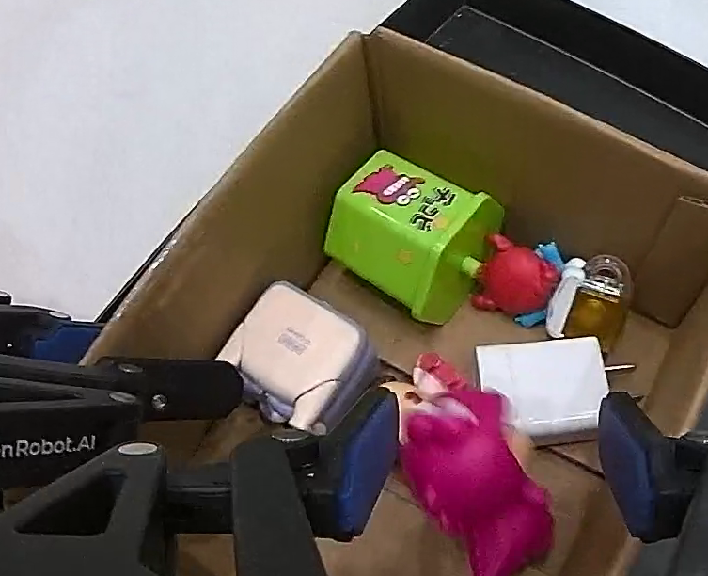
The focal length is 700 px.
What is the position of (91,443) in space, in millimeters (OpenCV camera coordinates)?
(-64, 37, 158)

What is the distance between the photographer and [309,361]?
9.48 inches

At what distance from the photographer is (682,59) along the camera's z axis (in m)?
0.304

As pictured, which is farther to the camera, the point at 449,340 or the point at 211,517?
the point at 449,340

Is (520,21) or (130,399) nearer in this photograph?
(130,399)

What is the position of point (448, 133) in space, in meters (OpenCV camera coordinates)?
(0.034, -0.057, 0.253)

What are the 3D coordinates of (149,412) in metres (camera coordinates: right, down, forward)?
(-0.060, 0.036, 0.197)

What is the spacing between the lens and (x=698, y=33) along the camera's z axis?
1.123ft

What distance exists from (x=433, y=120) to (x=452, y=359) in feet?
0.304

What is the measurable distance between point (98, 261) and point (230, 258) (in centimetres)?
12.4

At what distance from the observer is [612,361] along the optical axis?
0.260 meters

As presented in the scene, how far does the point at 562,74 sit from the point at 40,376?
0.293 metres

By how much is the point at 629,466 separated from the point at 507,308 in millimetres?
168

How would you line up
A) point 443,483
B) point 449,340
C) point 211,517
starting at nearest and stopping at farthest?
point 211,517, point 443,483, point 449,340

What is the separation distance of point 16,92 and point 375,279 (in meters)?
0.272

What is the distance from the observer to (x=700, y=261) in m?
0.224

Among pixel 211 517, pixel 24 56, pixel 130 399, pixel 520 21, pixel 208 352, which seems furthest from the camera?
pixel 24 56

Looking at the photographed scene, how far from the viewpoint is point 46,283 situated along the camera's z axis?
325 millimetres

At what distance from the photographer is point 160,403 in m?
0.200

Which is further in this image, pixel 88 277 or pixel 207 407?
pixel 88 277

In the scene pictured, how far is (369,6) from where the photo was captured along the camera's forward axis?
1.222 ft

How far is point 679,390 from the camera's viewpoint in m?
0.197

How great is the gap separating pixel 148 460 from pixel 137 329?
0.123 m
